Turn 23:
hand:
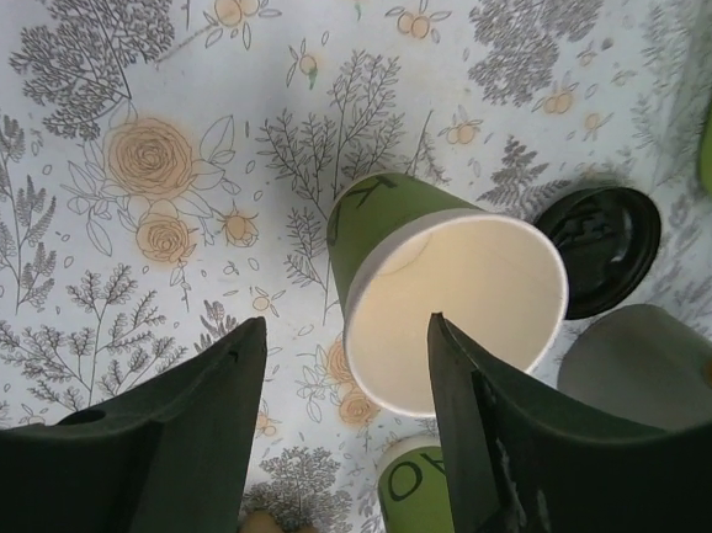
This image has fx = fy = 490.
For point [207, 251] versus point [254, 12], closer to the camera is point [254, 12].
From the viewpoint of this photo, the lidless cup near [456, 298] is 22.7cm away.
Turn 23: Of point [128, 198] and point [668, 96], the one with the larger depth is point [668, 96].
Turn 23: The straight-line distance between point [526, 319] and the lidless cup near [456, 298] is 3.9cm.
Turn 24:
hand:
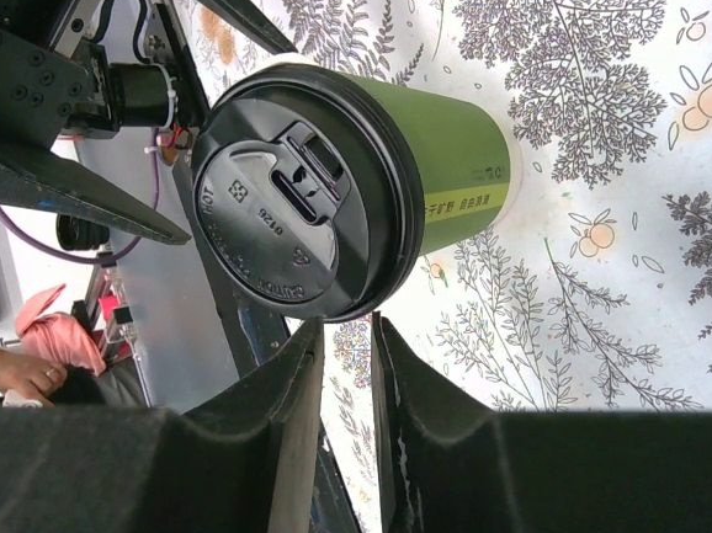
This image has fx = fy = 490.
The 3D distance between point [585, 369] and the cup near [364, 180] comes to 14.5cm.
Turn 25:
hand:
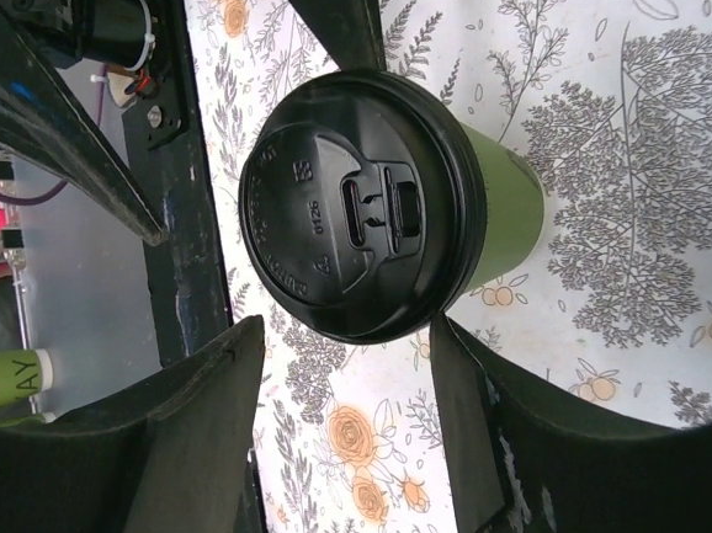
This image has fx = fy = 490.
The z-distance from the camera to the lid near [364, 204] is 14.2cm.
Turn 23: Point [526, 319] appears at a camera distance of 19.6cm.
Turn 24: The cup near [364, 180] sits 13.6cm from the camera.
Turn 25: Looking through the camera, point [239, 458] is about 11.9cm away.
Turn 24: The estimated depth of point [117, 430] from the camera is 3.3cm.
